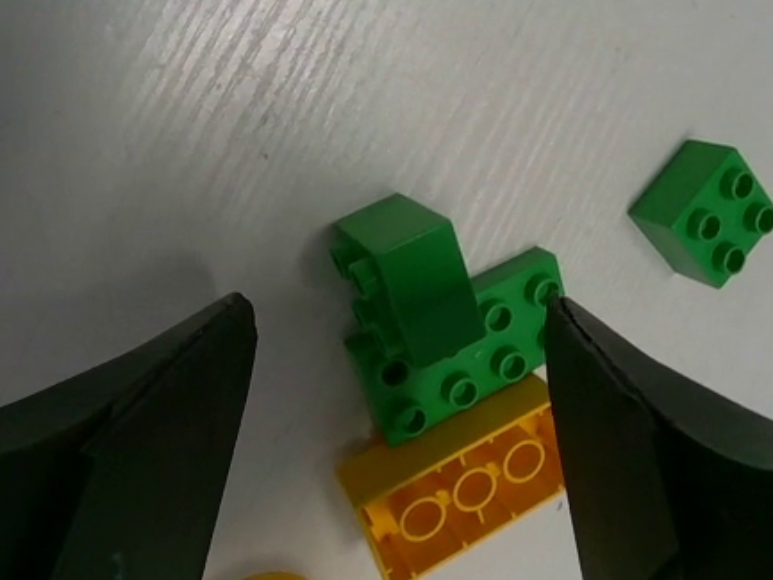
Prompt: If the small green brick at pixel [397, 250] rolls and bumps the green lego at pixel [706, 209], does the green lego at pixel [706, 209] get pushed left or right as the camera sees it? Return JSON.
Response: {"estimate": "right"}

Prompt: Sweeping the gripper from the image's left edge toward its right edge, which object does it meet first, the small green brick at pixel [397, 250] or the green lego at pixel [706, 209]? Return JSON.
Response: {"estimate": "the small green brick"}

